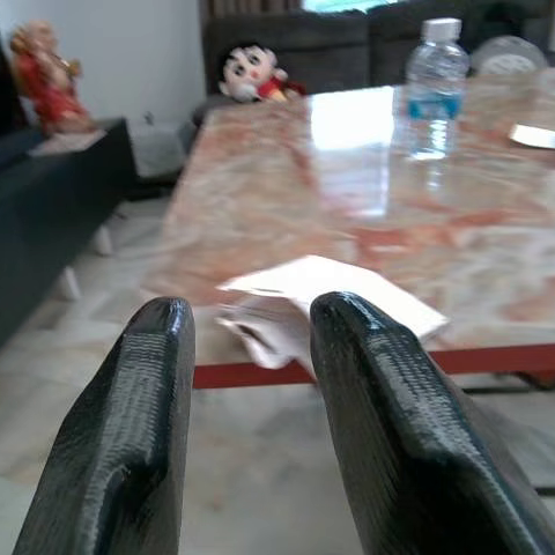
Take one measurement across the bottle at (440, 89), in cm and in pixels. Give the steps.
True size ≈ 5.6 cm
Edges: (408, 89), (464, 89)
Size in the image = 464 − 408 = 56 px
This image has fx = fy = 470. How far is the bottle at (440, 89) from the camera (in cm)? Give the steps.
Depth = focal length × true size ÷ size in the image = 470 × 5.6 ÷ 56 = 47.0 cm
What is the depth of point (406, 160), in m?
0.533
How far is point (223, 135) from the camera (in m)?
0.757
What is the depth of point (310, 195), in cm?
47.6
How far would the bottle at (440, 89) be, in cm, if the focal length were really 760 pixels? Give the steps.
Depth = focal length × true size ÷ size in the image = 760 × 5.6 ÷ 56 = 76.0 cm
